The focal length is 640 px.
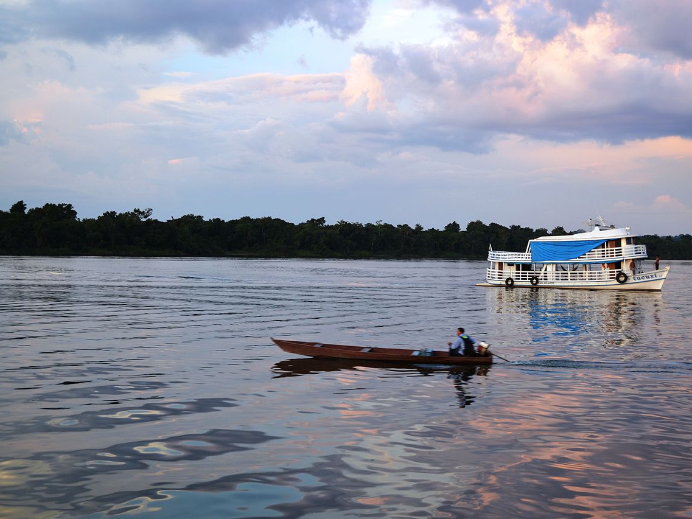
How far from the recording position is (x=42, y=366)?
22521mm

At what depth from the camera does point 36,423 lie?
601 inches

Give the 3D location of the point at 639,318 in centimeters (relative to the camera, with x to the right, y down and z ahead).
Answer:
(1994, 401, 4324)

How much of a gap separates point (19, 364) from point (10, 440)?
9.83 metres

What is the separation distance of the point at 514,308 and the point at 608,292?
2378 centimetres

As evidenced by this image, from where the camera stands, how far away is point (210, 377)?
2122 cm

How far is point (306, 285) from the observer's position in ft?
255

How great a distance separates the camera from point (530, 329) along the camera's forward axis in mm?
36799

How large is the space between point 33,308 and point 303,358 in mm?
27148

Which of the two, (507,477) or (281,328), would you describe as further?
(281,328)

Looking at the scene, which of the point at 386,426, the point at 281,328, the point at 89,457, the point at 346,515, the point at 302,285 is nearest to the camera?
the point at 346,515

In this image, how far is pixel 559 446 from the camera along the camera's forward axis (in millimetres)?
13865

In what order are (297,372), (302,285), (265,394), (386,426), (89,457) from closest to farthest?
1. (89,457)
2. (386,426)
3. (265,394)
4. (297,372)
5. (302,285)

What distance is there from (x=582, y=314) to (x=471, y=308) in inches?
333

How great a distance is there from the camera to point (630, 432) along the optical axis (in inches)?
594

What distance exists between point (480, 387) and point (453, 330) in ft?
51.8

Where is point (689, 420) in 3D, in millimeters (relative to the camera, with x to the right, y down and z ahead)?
(8773, 4109, 16269)

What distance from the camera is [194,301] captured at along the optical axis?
5335cm

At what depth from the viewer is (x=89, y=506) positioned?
415 inches

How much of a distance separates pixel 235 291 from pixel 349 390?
4809 cm

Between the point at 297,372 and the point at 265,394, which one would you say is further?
the point at 297,372

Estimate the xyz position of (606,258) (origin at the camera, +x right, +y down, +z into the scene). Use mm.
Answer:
(27494, -55, 67351)

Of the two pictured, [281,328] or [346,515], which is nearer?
[346,515]
